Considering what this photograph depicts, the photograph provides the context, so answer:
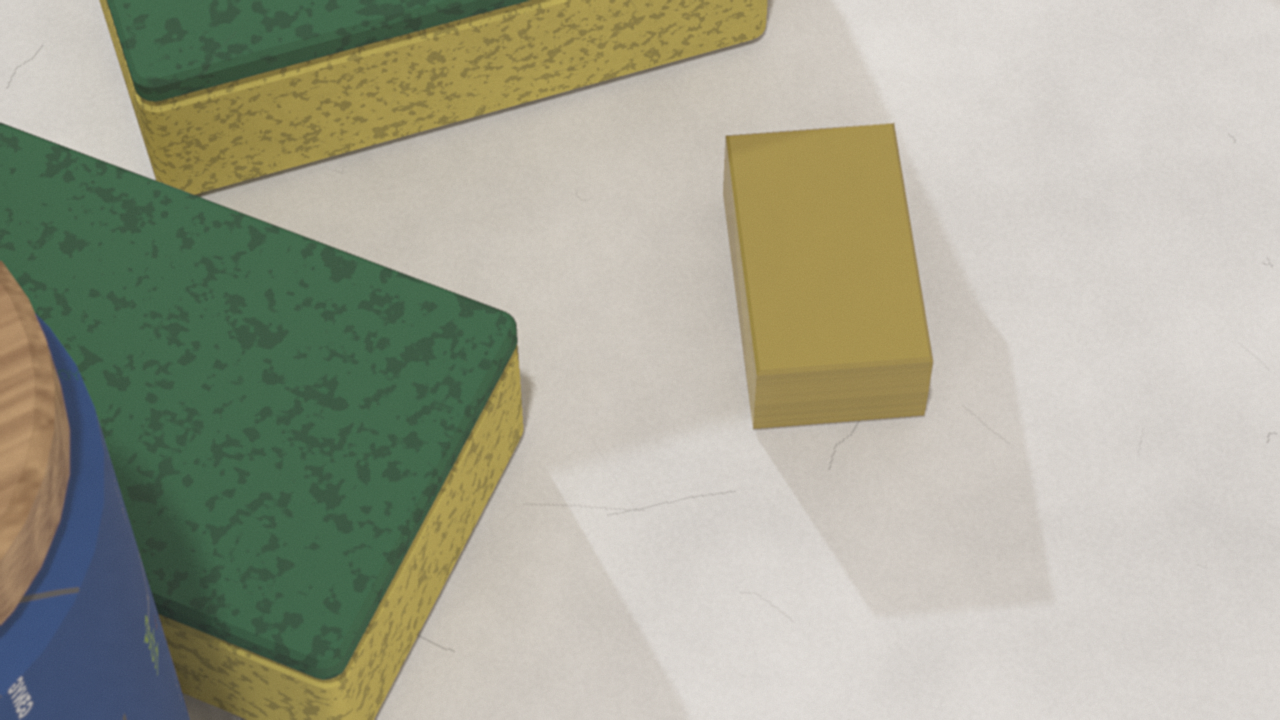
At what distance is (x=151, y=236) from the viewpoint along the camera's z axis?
1.608 feet

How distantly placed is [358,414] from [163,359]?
0.033m

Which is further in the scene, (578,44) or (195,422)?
(578,44)

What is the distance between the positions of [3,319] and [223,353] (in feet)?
0.396

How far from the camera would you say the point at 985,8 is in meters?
0.558

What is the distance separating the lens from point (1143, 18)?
557 millimetres

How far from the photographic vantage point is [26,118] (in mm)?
545

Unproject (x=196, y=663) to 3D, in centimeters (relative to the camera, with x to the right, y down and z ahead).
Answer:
(-6.9, 4.7, 47.2)

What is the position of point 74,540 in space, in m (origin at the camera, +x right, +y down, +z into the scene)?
(-0.068, 0.022, 0.364)

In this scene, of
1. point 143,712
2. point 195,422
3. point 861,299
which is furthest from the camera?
point 861,299

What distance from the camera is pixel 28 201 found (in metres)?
0.493

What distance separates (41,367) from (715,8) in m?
0.212

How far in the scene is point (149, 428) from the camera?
0.472 m

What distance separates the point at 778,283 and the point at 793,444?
0.091 feet

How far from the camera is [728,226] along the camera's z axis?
1.738 ft

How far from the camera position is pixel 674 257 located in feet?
1.741

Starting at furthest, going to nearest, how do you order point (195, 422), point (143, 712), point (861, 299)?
point (861, 299)
point (195, 422)
point (143, 712)

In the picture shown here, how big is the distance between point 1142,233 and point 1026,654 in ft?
0.279

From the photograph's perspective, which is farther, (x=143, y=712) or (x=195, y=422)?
(x=195, y=422)

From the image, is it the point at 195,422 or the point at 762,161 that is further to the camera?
the point at 762,161

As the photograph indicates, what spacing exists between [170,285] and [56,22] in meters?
0.092

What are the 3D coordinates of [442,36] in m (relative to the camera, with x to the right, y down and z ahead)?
(-0.034, -0.055, 0.520)

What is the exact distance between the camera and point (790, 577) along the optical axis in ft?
1.636
